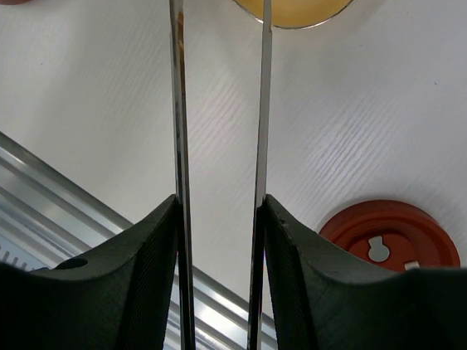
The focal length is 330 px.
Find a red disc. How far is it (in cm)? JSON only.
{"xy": [391, 234], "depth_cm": 26.0}
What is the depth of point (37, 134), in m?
0.305
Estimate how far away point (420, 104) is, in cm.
24.6
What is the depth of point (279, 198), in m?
0.284
